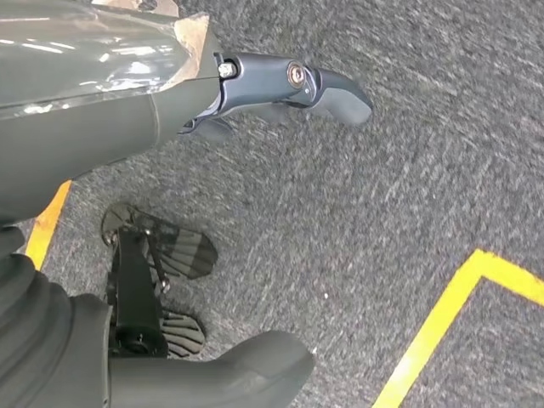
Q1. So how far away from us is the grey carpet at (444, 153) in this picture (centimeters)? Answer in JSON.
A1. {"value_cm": 37.8}

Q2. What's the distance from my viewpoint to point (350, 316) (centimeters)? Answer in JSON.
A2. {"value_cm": 43.1}

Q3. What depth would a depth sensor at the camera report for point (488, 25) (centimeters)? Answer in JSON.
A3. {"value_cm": 34.8}

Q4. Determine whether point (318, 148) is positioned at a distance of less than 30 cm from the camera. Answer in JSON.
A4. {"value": false}

